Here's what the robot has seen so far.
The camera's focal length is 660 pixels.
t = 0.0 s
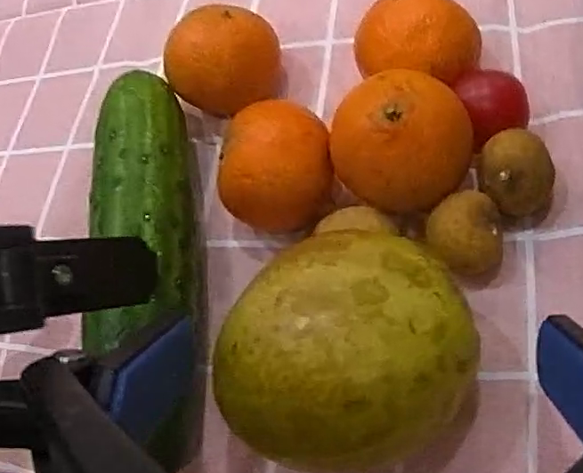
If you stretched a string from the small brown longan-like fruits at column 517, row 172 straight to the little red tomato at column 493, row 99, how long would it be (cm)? 2.9 cm
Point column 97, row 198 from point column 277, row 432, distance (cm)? 11.5 cm
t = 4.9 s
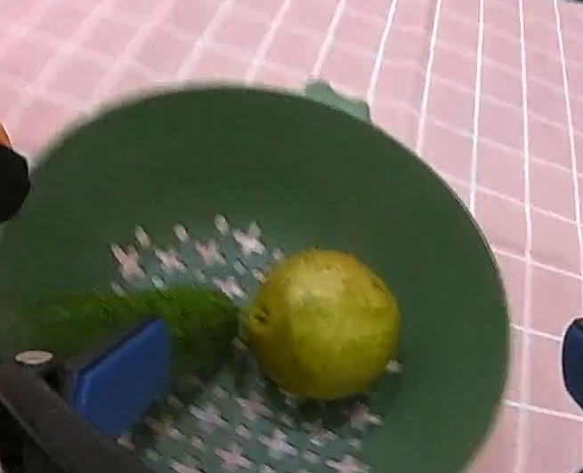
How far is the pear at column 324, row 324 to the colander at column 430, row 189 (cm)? 7.8 cm
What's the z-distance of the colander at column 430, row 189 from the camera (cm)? 28.8 cm
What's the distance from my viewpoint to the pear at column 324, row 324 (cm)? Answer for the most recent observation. 26.0 cm
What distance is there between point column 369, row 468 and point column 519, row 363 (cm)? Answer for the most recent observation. 11.0 cm
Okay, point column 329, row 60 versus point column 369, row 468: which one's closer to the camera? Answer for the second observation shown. point column 369, row 468
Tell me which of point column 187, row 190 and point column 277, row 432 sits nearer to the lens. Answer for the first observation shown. point column 277, row 432
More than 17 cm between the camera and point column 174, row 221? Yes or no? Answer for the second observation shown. yes
